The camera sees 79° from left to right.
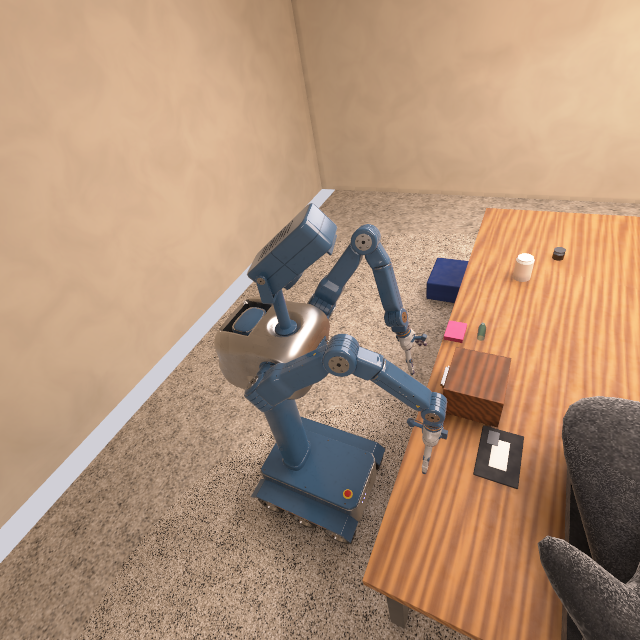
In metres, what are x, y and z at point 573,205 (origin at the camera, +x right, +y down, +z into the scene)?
(2.597, -1.173, 3.985)

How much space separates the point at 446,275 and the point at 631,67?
2.30 meters

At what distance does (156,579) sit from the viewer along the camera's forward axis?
2025 mm

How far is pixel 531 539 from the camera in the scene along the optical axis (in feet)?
4.10

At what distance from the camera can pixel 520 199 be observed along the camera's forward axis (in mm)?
4240

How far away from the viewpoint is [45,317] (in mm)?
2386

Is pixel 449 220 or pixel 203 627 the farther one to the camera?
pixel 449 220

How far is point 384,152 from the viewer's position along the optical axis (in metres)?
4.57

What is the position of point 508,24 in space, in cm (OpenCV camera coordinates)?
(163.0, -255.5, 336.3)

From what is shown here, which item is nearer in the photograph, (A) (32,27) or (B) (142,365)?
(A) (32,27)

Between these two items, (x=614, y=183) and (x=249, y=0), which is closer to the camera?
(x=249, y=0)

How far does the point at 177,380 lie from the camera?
10.035 feet

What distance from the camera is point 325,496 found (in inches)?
76.08

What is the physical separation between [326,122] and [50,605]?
4870 millimetres

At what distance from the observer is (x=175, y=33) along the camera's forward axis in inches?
111.50

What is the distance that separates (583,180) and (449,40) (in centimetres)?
189.1

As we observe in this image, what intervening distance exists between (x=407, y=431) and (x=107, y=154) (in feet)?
8.63

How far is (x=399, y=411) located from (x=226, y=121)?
2.87 meters

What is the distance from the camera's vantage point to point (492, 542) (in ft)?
4.14

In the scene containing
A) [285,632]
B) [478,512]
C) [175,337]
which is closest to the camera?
[478,512]

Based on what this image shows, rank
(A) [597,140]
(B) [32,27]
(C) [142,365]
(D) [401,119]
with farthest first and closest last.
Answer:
(D) [401,119]
(A) [597,140]
(C) [142,365]
(B) [32,27]

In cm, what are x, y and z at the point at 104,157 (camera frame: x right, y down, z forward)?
(-140.3, -105.8, 253.2)

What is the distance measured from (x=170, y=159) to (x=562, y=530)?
322.8 cm
